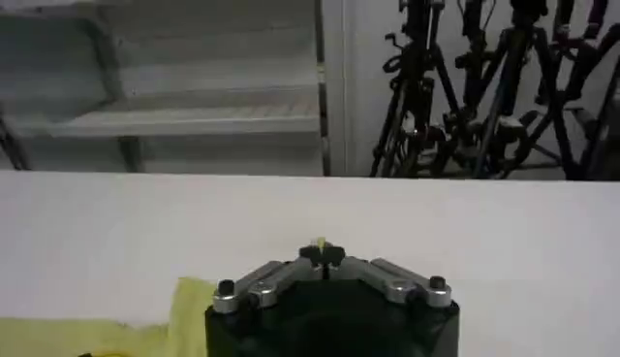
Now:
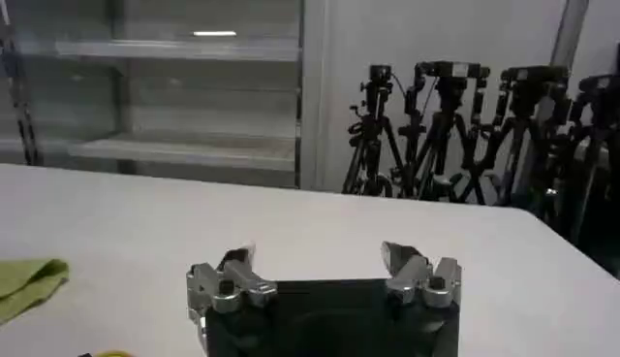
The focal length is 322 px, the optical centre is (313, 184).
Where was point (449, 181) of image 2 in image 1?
[519, 123]
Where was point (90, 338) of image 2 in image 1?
out of view
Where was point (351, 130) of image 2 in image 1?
[386, 68]
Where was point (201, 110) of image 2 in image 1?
[200, 63]
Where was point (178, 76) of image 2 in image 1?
[167, 23]
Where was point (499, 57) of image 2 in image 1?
out of view
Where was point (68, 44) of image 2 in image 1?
out of view
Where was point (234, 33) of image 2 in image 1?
out of view
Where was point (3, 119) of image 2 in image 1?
out of view
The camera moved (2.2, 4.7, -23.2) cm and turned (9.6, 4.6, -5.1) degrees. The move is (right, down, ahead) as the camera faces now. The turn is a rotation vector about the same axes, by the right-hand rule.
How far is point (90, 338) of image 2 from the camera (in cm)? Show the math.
In image 1: out of view, so can't triangulate
Estimated depth ~ 27.1 cm
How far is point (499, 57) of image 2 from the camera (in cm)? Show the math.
In image 1: out of view, so can't triangulate
Estimated depth ~ 144.5 cm
